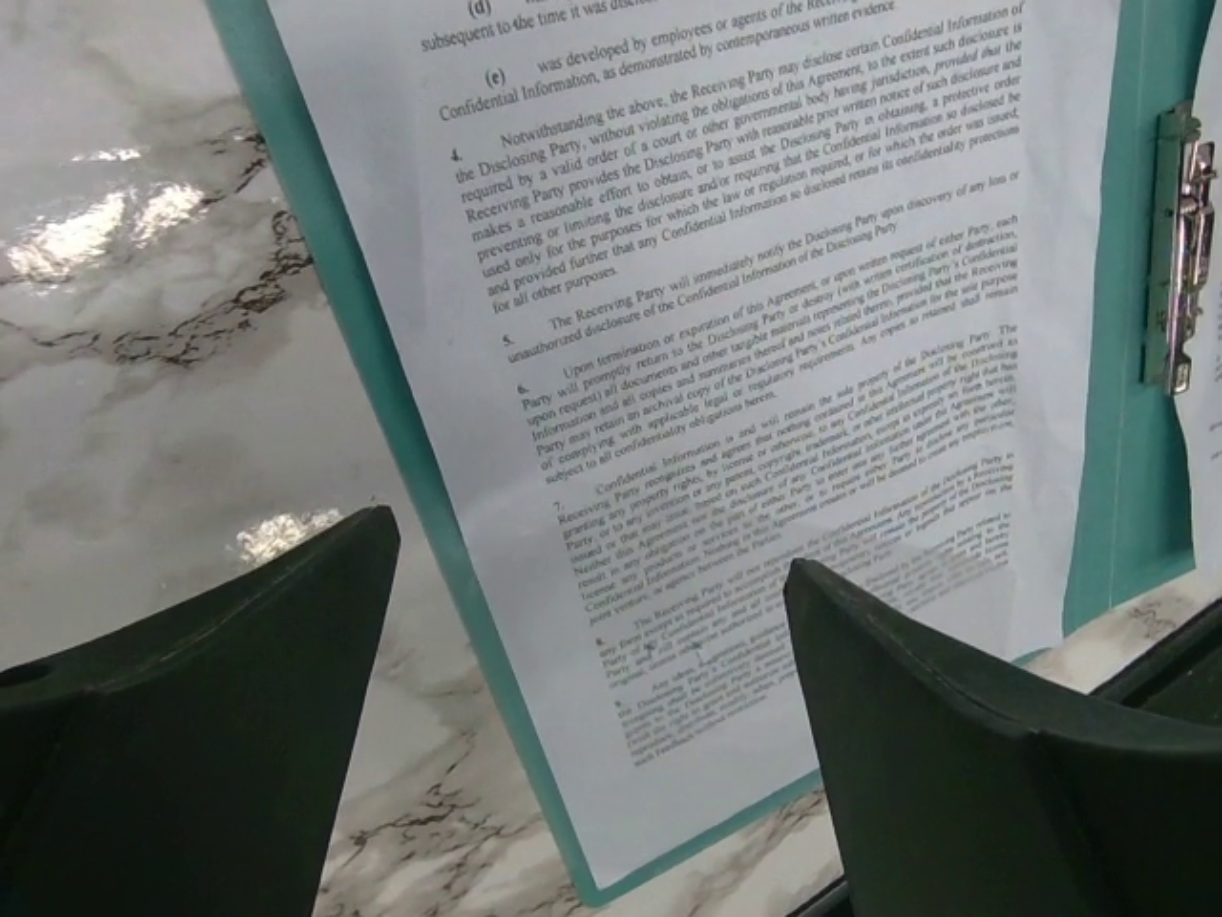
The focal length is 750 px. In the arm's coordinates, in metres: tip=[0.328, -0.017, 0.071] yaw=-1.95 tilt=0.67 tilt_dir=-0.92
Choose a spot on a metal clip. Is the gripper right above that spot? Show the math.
Metal clip: at (1180, 243)
Where the gripper would land: (516, 481)
Offset right in the image ≈ 0.236 m
Offset up in the image ≈ 0.056 m
Image right, in the arm's axes = (cos(yaw), sin(yaw)) = (cos(-1.95), sin(-1.95)) = (-0.370, -0.929)
Image up, in the arm's axes = (-sin(yaw), cos(yaw)) = (0.929, -0.370)
Move = offset right × image right + offset up × image up = 0.236 × (-0.370, -0.929) + 0.056 × (0.929, -0.370) = (-0.035, -0.240) m
New position = tip + move = (0.328, -0.017) + (-0.035, -0.240) = (0.293, -0.257) m
Distance to move = √((-0.035)² + (-0.240)²) = 0.243 m
Lined up (within 0.02 m)? 0.243 ≥ 0.02, so no
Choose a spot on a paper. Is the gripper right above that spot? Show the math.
Paper: at (736, 291)
Where the gripper would land: (516, 481)
Offset right in the image ≈ 0.062 m
Offset up in the image ≈ 0.046 m
Image right, in the arm's axes = (cos(yaw), sin(yaw)) = (cos(-1.95), sin(-1.95)) = (-0.370, -0.929)
Image up, in the arm's axes = (-sin(yaw), cos(yaw)) = (0.929, -0.370)
Move = offset right × image right + offset up × image up = 0.062 × (-0.370, -0.929) + 0.046 × (0.929, -0.370) = (0.020, -0.075) m
New position = tip + move = (0.328, -0.017) + (0.020, -0.075) = (0.348, -0.092) m
Distance to move = √(0.020² + (-0.075)²) = 0.078 m
Lined up (within 0.02 m)? 0.078 ≥ 0.02, so no
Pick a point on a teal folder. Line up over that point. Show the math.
Teal folder: at (1135, 533)
Where the gripper would land: (516, 481)
Offset right in the image ≈ 0.263 m
Offset up in the image ≈ -0.061 m
Image right, in the arm's axes = (cos(yaw), sin(yaw)) = (cos(-1.95), sin(-1.95)) = (-0.370, -0.929)
Image up, in the arm's axes = (-sin(yaw), cos(yaw)) = (0.929, -0.370)
Move = offset right × image right + offset up × image up = 0.263 × (-0.370, -0.929) + (-0.061) × (0.929, -0.370) = (-0.154, -0.222) m
New position = tip + move = (0.328, -0.017) + (-0.154, -0.222) = (0.174, -0.239) m
Distance to move = √((-0.154)² + (-0.222)²) = 0.270 m
Lined up before moving (within 0.02 m)? 0.270 ≥ 0.02, so no
